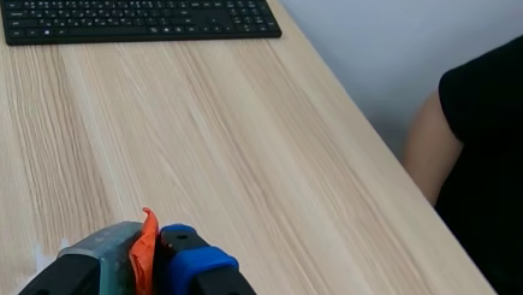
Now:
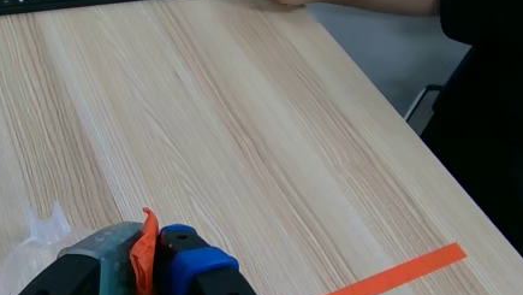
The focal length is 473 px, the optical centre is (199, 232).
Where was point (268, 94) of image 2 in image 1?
[280, 144]
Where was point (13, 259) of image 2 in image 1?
[15, 290]
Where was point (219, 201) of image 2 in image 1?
[224, 248]
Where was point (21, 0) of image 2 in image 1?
[46, 32]
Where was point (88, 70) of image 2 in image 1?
[106, 106]
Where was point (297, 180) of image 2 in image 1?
[303, 232]
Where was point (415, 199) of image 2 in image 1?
[418, 260]
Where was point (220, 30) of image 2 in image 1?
[238, 77]
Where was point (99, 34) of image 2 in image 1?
[119, 71]
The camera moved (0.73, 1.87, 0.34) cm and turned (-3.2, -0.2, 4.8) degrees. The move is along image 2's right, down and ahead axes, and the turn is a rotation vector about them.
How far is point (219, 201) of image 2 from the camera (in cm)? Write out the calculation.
Match in image 1: (224, 248)
Lens distortion: small
With the camera's turn undone = (224, 248) rotated by (3.2, 0.2, -4.8) degrees = (226, 219)
Shift in y = 219 - 201 = 18 px
Pixels from centre = 219 - 232 = -13 px
Depth = (focal length * move down - pixels from centre * move ahead) / shift = (473 * 1.87 - (-13) * 0.34) / 18 = (884.51 - (-4.42)) / 18 = 888.93 / 18 = 49.4 cm
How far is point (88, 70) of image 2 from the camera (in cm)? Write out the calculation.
Match in image 1: (106, 106)
Lens distortion: small
With the camera's turn undone = (106, 106) rotated by (3.2, 0.2, -4.8) degrees = (95, 86)
Shift in y = 86 - 70 = 16 px
Pixels from centre = 86 - 232 = -146 px
Depth = (focal length * move down - pixels from centre * move ahead) / shift = (473 * 1.87 - (-146) * 0.34) / 16 = (884.51 - (-49.64)) / 16 = 934.15 / 16 = 58.4 cm
